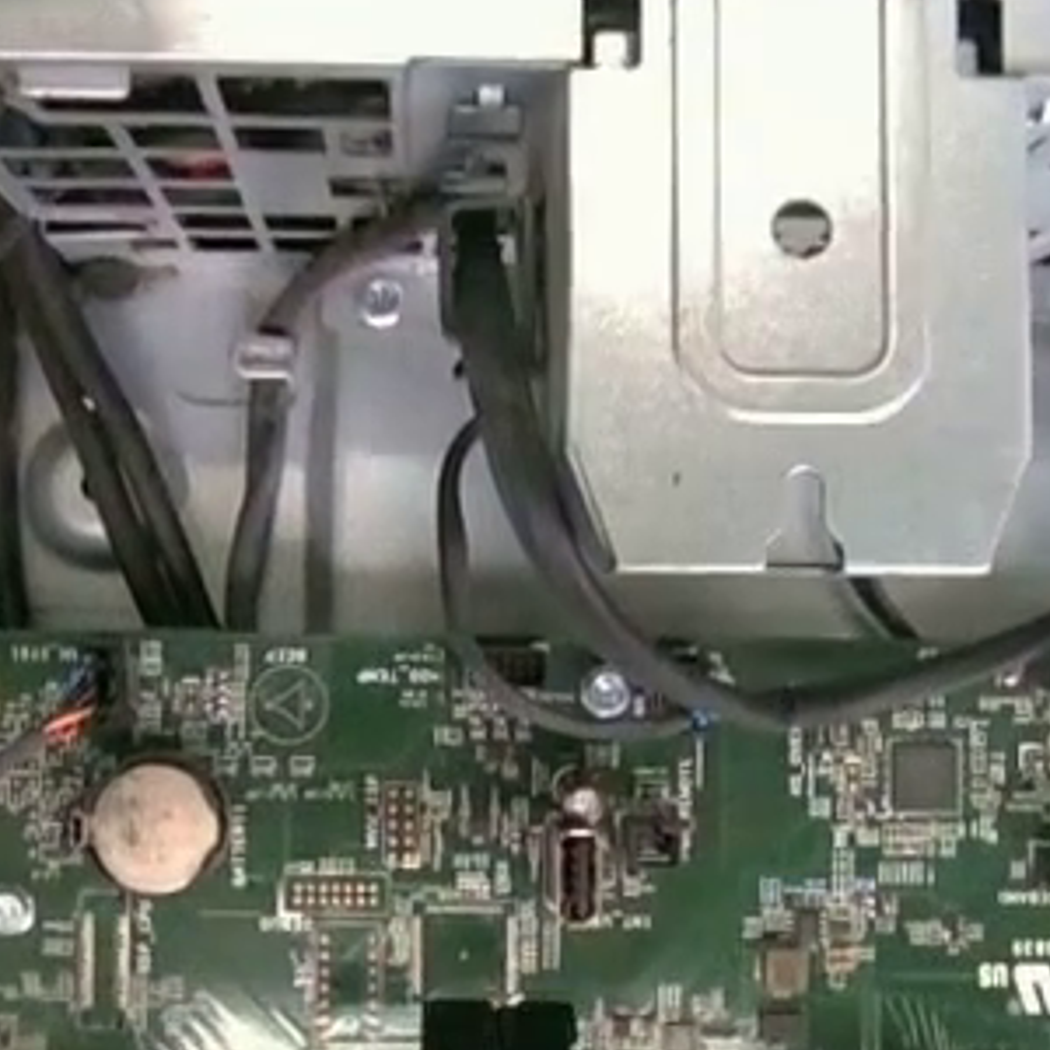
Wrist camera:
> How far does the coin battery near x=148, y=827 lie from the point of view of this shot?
Maybe 21.4 cm.
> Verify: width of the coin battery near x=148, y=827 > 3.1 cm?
no
